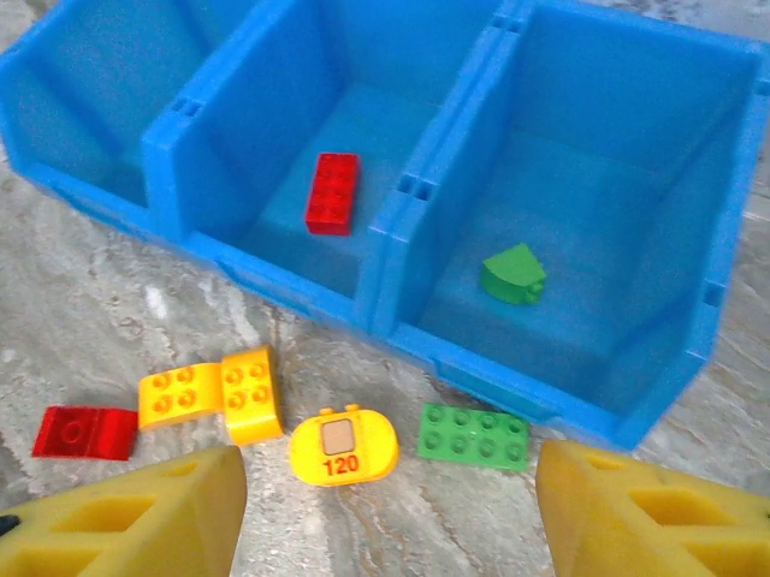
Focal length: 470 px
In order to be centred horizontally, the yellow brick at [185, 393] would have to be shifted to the right.
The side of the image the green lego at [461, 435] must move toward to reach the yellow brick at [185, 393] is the left.
